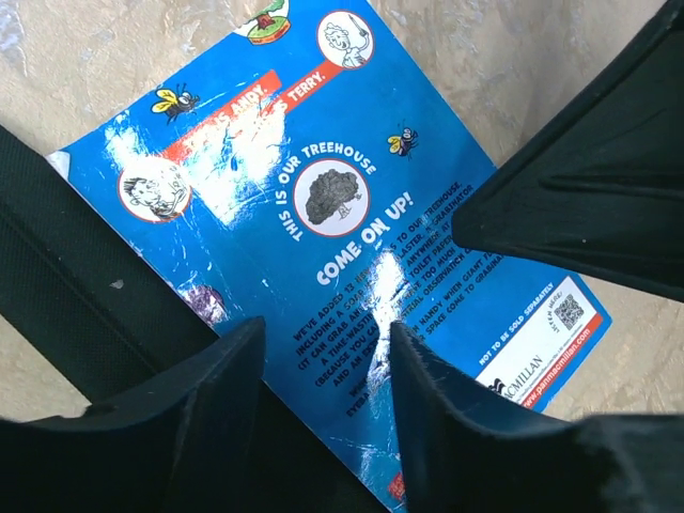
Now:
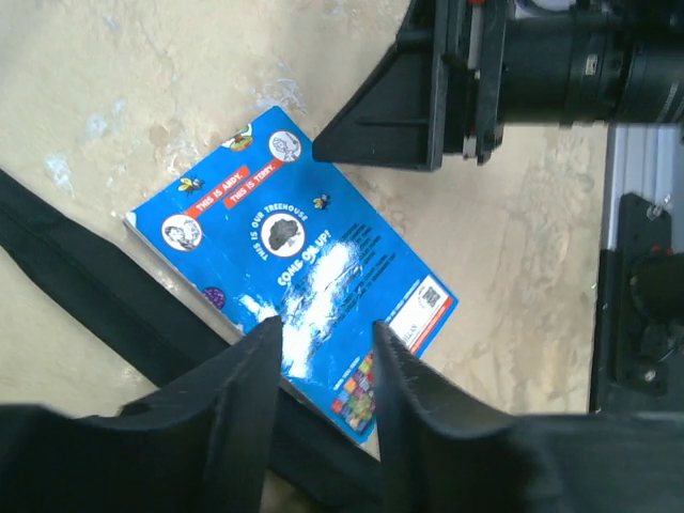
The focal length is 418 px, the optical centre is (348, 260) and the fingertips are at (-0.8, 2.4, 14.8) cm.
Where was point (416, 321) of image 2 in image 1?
[541, 350]
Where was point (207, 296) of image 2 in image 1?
[193, 302]
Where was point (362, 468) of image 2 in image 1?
out of view
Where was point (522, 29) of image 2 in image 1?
out of view
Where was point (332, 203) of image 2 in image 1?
[420, 145]
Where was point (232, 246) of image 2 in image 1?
[242, 215]
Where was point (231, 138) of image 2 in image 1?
[251, 20]
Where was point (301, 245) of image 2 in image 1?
[362, 217]
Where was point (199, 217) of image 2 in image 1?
[187, 162]
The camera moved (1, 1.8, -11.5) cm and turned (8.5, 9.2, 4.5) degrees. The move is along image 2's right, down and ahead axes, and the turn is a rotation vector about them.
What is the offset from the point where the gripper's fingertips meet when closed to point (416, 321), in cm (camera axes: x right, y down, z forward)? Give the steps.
In image 1: (541, 350)
Lens distortion: small
With the camera's turn undone = (541, 350) rotated by (-8.5, -9.2, -4.5) degrees = (479, 397)
Disparity in y = 397 - 321 = 76 px
Pixels from centre = 397 - 260 = 137 px
Depth = (focal length · move down - pixels from centre · move ahead) / disparity = (418 · 1.8 - 137 · (-11.5)) / 76 = (752.4 - (-1575.5)) / 76 = 2327.9 / 76 = 30.6 cm
Right of the camera = (x - centre x) · depth / focal length = (416 - 348) · 30.6 / 418 = 5.0 cm
Down from the camera = (y - centre y) · depth / focal length = (321 - 260) · 30.6 / 418 = 4.5 cm
Offset = (right, down, depth) - fingertips = (5.0, 4.5, 30.6) - (-0.8, 2.4, 14.8) = (5.8, 2.1, 15.8) cm
Would the fingertips close on that exact spot? no
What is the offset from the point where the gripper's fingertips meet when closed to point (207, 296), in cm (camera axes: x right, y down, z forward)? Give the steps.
In image 1: (193, 302)
Lens distortion: small
With the camera's turn undone = (193, 302) rotated by (-8.5, -9.2, -4.5) degrees = (112, 388)
Disparity in x = 112 - 207 = -95 px
Pixels from centre = 112 - 348 = -236 px
Depth = (focal length · move right - pixels from centre · move ahead) / disparity = (418 · 1 - (-236) · (-11.5)) / (-95) = (418 - 2714) / (-95) = -2296 / (-95) = 24.2 cm
Right of the camera = (x - centre x) · depth / focal length = (207 - 348) · 24.2 / 418 = -8.2 cm
Down from the camera = (y - centre y) · depth / focal length = (296 - 260) · 24.2 / 418 = 2.1 cm
Offset = (right, down, depth) - fingertips = (-8.2, 2.1, 24.2) - (-0.8, 2.4, 14.8) = (-7.4, -0.3, 9.4) cm
Would the fingertips close on that exact spot? no
